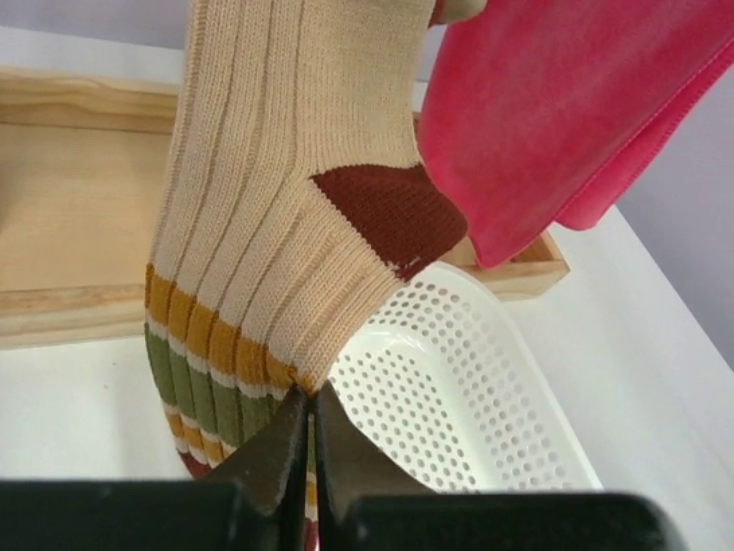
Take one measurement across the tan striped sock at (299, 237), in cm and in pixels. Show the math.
Real size ≈ 8.7 cm
Edge pixels: (156, 237), (461, 237)
Size in the image = 461 - 156 = 305 px
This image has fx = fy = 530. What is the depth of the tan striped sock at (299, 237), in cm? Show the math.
Depth = focal length * real size / size in the image = 530 * 8.7 / 305 = 15.1 cm
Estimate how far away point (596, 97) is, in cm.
42.9
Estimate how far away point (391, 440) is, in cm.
43.2
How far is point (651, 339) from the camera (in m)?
0.644
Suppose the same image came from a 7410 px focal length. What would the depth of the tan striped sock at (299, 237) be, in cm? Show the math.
Depth = focal length * real size / size in the image = 7410 * 8.7 / 305 = 211.4 cm
